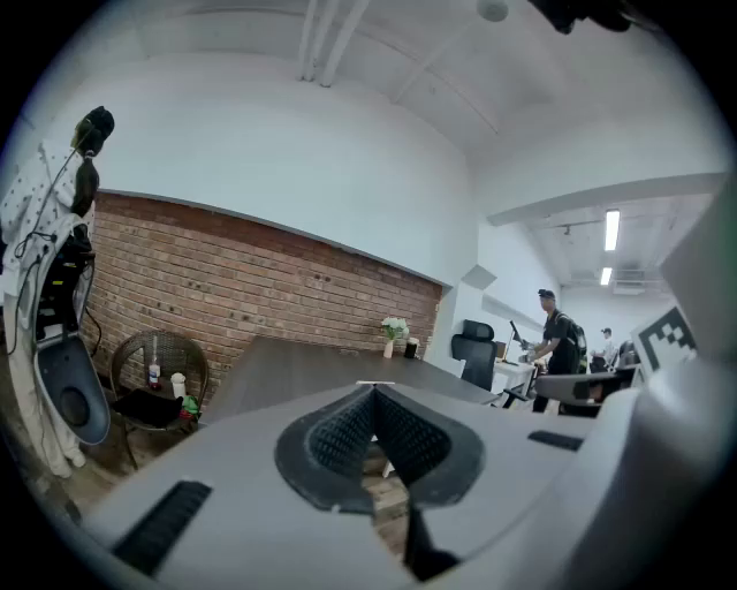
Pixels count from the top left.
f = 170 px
**Which is nearer in depth, the spot at pixel 440,159 or the spot at pixel 349,240? Tell me briefly.**
Pretty sure it's the spot at pixel 349,240.

**Which is the far one, the spot at pixel 384,178 or the spot at pixel 426,345? Tell me briefly.**
The spot at pixel 426,345 is more distant.

**Could you work out the distance between the spot at pixel 445,330 and the spot at pixel 440,159? (in cm) Tell me briefly.**
Just about 166 cm.

**Determine whether the spot at pixel 445,330 is positioned at a distance of less than 300 cm from the camera. True or false?**
True.

